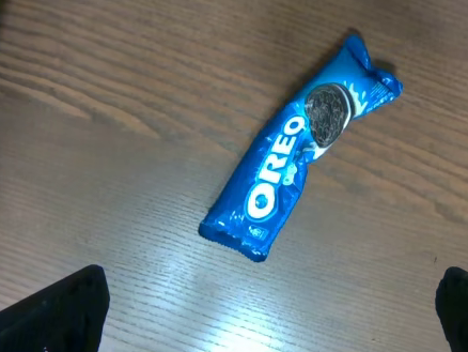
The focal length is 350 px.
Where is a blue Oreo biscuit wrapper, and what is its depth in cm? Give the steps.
Position in the image: (352, 88)
Edges: (223, 243), (371, 62)
Size in the image = √((371 - 223)² + (243 - 62)²) = 234 px
Real size ≈ 18.6 cm
Distance from the camera = focal length × real size / size in the image = 350 × 18.6 / 234 = 27.8 cm
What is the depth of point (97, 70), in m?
0.288
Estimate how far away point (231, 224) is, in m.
0.276
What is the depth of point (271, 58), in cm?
29.0
